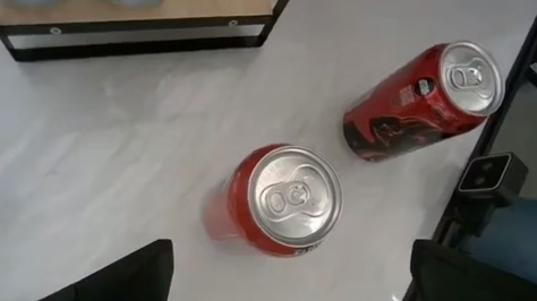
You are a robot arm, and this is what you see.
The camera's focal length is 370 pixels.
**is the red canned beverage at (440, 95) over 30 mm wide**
yes

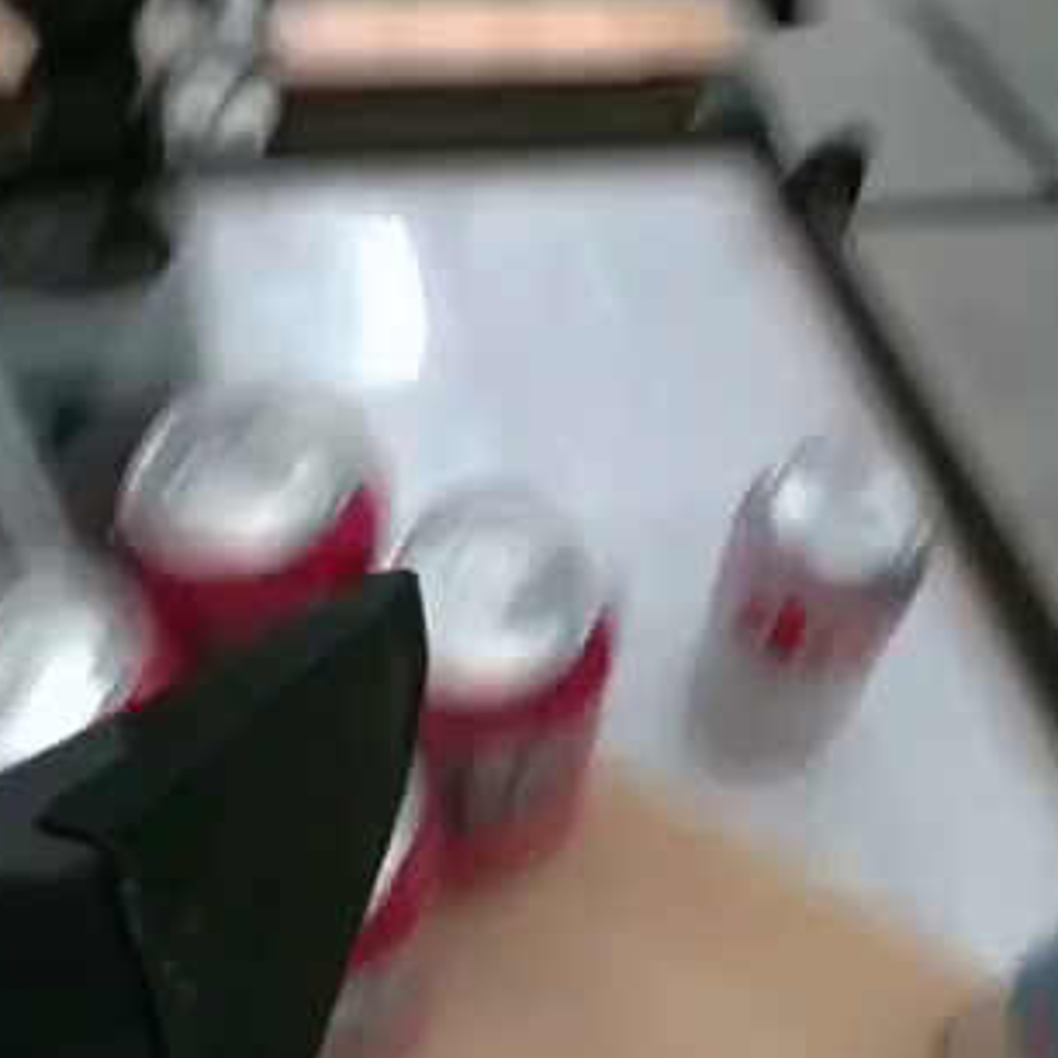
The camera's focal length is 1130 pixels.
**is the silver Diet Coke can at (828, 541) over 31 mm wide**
yes

